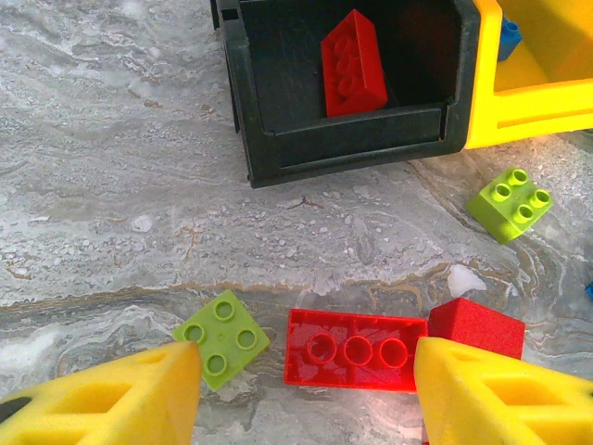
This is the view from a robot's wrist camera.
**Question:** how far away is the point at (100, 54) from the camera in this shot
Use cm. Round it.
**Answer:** The point at (100, 54) sits about 24 centimeters away.

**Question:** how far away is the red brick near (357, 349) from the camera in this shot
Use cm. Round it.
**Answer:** The red brick near (357, 349) sits about 16 centimeters away.

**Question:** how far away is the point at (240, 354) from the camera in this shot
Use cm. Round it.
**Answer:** The point at (240, 354) sits about 16 centimeters away.

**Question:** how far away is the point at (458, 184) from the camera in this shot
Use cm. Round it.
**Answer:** The point at (458, 184) sits about 23 centimeters away.

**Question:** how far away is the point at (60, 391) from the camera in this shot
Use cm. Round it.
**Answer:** The point at (60, 391) sits about 7 centimeters away.

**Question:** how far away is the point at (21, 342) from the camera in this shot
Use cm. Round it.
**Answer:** The point at (21, 342) sits about 17 centimeters away.

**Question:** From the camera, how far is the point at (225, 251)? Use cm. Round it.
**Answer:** It's 20 centimeters away.

